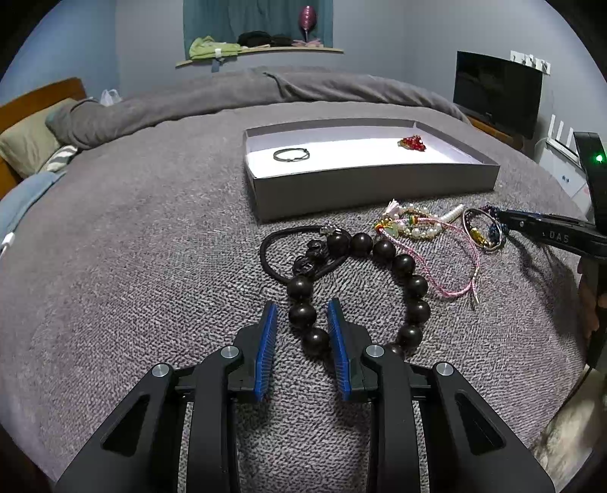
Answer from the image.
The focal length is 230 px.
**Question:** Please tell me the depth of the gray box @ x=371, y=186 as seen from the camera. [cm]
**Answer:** 17.4 cm

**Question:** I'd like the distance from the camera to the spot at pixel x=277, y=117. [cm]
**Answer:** 48.2 cm

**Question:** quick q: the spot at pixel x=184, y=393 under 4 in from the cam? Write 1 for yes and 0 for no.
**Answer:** 1

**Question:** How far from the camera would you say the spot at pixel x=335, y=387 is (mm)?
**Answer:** 101 mm

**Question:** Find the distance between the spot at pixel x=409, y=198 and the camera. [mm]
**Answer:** 193 mm

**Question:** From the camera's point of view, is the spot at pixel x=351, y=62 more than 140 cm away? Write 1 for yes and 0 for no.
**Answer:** 1

